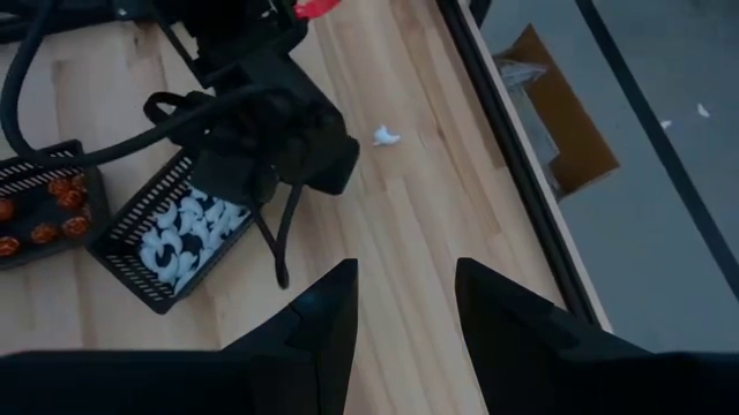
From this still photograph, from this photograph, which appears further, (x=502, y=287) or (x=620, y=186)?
(x=620, y=186)

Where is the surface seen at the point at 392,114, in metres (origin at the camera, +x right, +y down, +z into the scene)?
(0.027, -0.123, 0.488)

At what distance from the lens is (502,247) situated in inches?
17.75

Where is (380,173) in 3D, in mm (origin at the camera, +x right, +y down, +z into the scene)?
(11, -45, 466)

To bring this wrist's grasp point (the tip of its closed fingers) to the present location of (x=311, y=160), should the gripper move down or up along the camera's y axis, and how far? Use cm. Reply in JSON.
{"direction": "up", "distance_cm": 5.5}

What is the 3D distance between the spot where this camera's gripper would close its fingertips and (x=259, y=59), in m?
0.196

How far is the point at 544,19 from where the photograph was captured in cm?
154.7

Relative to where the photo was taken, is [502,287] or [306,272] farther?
[306,272]

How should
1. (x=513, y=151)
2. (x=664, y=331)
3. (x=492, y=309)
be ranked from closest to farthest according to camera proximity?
(x=492, y=309) < (x=513, y=151) < (x=664, y=331)

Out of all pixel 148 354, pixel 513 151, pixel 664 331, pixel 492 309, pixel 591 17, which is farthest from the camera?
pixel 591 17

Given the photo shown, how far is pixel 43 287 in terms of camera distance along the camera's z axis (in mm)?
411

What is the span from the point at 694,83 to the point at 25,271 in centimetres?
210.1

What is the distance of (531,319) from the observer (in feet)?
0.225

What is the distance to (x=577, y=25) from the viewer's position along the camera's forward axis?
155.0cm

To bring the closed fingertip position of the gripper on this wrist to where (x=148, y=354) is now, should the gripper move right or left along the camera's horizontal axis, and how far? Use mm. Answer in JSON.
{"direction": "left", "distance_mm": 32}

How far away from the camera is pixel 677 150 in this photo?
1434 millimetres

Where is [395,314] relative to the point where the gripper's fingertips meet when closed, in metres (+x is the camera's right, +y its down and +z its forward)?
(0.016, 0.099, 0.315)

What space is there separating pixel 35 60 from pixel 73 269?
0.930 ft

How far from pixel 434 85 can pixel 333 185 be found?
239mm

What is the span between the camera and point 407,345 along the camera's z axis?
0.416 metres

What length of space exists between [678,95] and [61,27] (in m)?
1.932

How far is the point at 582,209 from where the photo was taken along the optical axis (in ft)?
4.422

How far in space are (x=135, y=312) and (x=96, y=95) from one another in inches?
11.08

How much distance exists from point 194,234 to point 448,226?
0.964 feet

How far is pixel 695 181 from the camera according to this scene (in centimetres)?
140.8

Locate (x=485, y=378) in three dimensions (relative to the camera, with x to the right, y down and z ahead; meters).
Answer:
(0.026, 0.038, 0.085)
